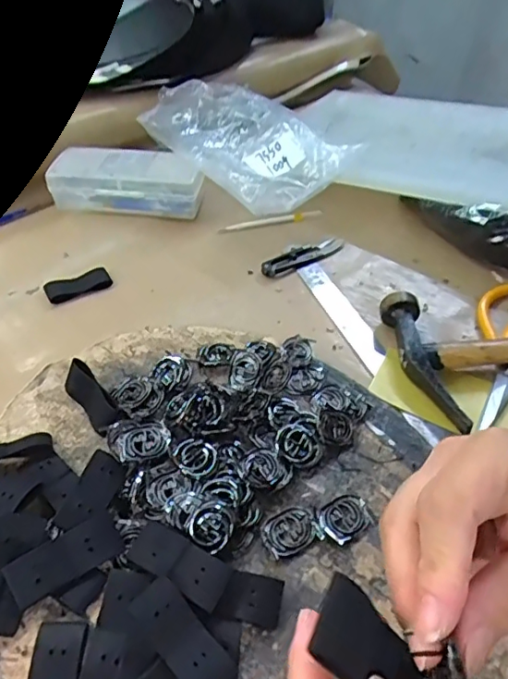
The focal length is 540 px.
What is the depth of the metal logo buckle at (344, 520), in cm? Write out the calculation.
Endpoints: (323, 533), (365, 502)
Actual size ≈ 3.3 cm
Size in pixels = √((365 - 323)² + (533 - 502)²) = 52 px
Distance from the camera = focal length × actual size / size in pixels = 540 × 3.3 / 52 = 34.3 cm
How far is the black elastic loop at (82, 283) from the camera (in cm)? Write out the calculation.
Endpoints: (45, 295), (110, 276)
Actual size ≈ 6.5 cm
Size in pixels = √((110 - 45)² + (295 - 276)²) = 68 px
Distance from the camera = focal length × actual size / size in pixels = 540 × 6.5 / 68 = 51.6 cm
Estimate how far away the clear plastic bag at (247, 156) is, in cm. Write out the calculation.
Endpoints: (167, 88), (311, 198)
Actual size ≈ 21.0 cm
Size in pixels = √((311 - 167)² + (198 - 88)²) = 181 px
Distance from the camera = focal length × actual size / size in pixels = 540 × 21.0 / 181 = 62.7 cm
